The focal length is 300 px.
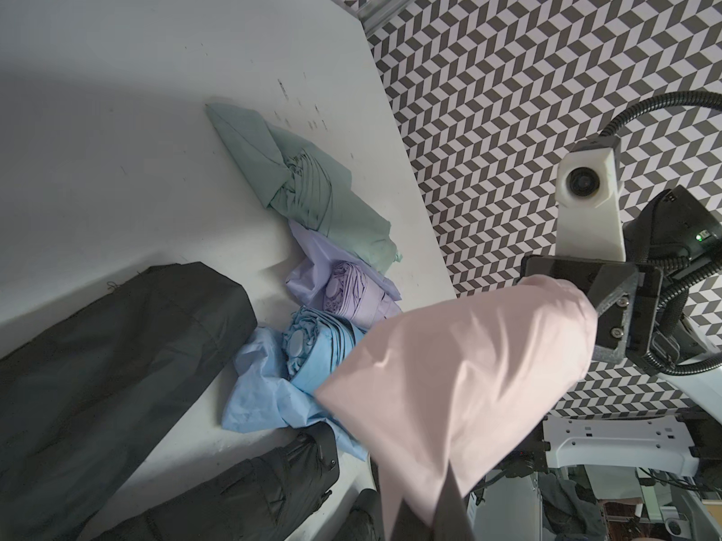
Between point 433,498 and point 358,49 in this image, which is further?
point 358,49

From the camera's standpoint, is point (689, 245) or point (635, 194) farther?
point (635, 194)

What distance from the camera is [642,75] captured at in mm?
453

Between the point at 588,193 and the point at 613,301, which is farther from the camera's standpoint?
the point at 588,193

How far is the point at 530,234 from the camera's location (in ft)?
2.033

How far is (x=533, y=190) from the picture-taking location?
589 millimetres

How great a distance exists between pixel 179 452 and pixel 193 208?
16.5 cm

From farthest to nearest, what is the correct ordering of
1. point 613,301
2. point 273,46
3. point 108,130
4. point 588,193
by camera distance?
point 273,46 → point 108,130 → point 588,193 → point 613,301

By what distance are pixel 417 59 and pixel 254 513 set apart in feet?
2.346

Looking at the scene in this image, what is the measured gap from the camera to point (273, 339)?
268mm

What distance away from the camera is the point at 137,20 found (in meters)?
0.275

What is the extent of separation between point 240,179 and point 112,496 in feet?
0.748

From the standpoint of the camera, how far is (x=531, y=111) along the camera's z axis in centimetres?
54.9

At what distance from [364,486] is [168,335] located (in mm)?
254

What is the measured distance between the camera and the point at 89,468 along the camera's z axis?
16.2cm

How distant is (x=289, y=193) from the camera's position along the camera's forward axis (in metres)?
0.301

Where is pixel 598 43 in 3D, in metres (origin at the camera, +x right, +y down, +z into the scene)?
(0.403, -0.363, 0.473)

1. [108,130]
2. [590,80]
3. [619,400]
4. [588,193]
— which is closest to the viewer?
[588,193]

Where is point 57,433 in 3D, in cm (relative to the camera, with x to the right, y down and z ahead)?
(-13.6, 7.0, 15.9)

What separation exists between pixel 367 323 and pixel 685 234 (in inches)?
11.67

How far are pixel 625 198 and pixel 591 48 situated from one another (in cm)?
25.6

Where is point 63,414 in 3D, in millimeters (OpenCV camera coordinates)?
(-136, 64, 163)

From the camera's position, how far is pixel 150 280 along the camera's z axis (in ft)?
0.708
